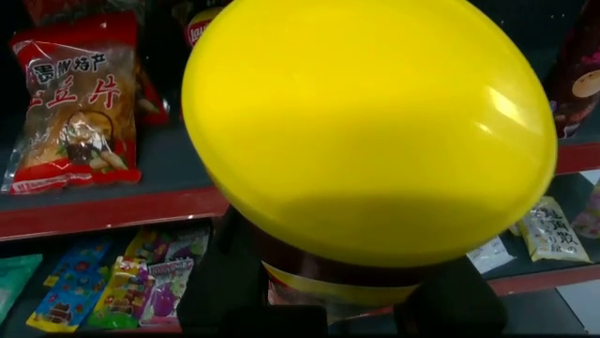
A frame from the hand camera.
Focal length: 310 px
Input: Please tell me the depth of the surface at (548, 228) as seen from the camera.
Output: About 781 millimeters.
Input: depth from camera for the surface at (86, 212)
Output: That's 388 millimeters.
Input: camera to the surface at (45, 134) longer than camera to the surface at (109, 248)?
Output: no
